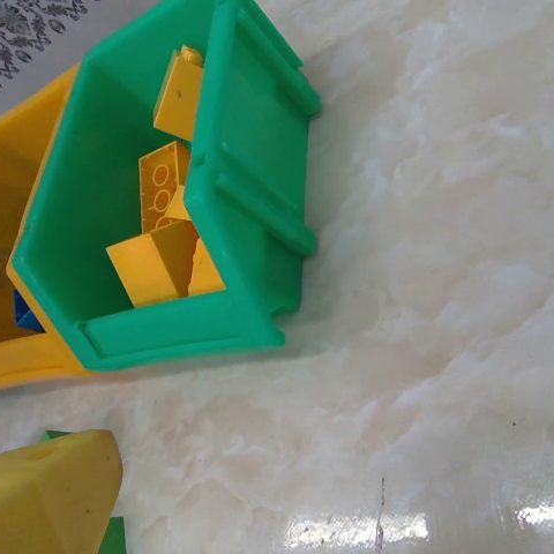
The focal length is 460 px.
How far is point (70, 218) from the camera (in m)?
0.227
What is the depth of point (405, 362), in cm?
18.0
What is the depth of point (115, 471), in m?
0.092
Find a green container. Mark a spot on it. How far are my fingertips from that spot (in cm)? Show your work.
Where the fingertips would meet: pixel (343, 453), depth ≈ 9.3 cm
Green container: pixel (260, 103), depth ≈ 20.7 cm
Forward = object depth - fingertip depth = 20.7 - 9.3 = 11.4 cm
Right of the fingertips ≈ -3.7 cm
Down from the fingertips ≈ -11.7 cm
Distance = √(forward² + right² + down²) = √(11.4² + (-3.7)² + (-11.7)²) = 16.7 cm
